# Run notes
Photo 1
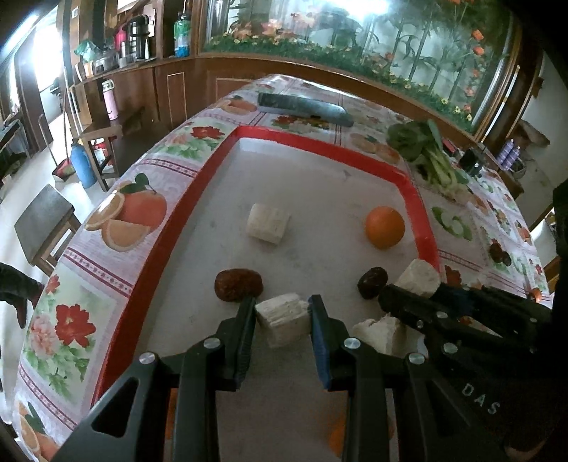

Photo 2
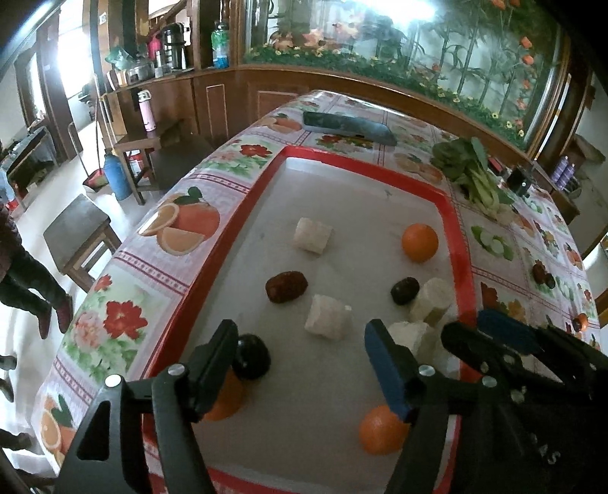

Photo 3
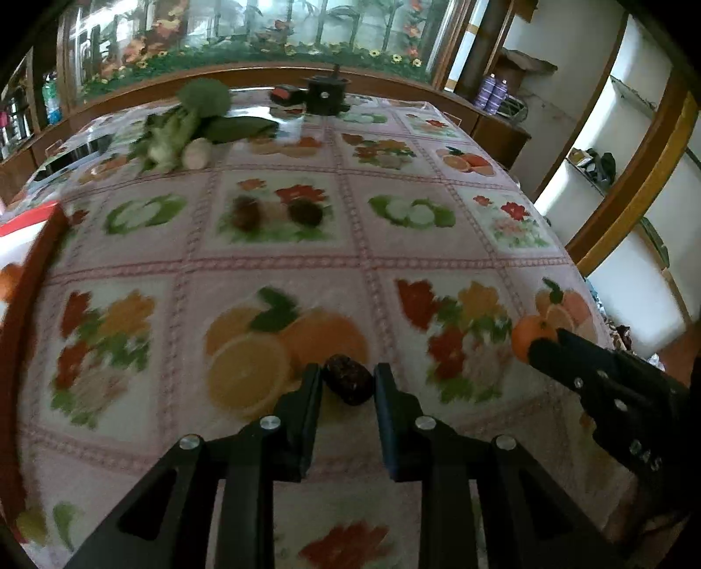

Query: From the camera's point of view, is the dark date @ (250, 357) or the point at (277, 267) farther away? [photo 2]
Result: the point at (277, 267)
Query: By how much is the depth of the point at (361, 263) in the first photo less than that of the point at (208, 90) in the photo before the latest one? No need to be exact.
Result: 78 centimeters
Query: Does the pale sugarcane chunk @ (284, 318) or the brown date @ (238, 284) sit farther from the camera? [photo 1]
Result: the brown date
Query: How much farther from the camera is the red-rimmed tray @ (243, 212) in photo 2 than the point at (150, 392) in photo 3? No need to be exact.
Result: 8 centimeters
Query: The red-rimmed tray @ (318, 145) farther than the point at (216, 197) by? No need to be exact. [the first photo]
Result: ~3 centimeters
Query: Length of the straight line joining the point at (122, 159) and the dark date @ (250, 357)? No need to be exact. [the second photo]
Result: ~145 centimeters
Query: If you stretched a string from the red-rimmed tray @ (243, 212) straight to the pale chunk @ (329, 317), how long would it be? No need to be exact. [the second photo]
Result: ~11 centimeters
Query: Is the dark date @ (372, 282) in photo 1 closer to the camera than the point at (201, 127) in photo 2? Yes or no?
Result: yes
